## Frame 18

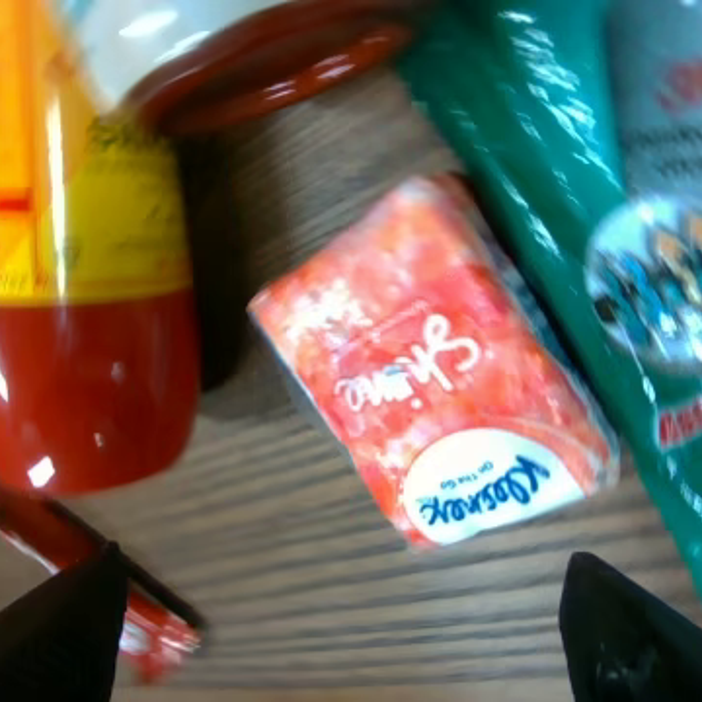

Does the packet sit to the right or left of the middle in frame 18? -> Right.
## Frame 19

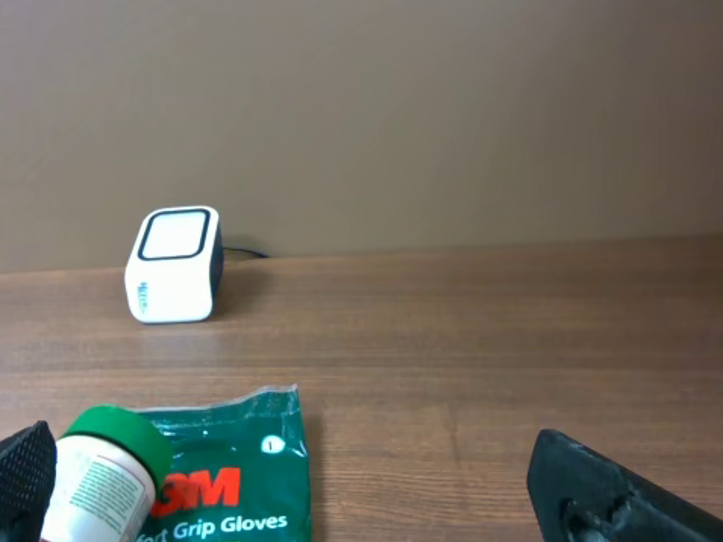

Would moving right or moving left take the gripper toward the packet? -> Left.
